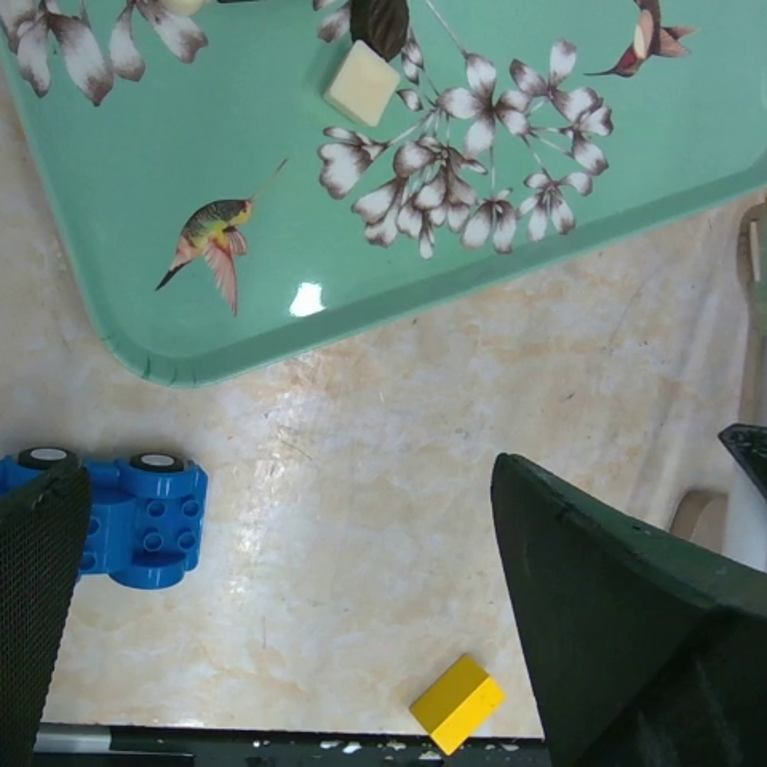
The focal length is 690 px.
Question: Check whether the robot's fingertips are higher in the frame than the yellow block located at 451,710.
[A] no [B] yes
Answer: [B]

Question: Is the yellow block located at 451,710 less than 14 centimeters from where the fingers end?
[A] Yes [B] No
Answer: [B]

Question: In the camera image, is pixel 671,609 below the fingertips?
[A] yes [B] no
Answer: [A]

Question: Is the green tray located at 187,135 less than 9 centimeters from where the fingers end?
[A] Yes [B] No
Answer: [B]

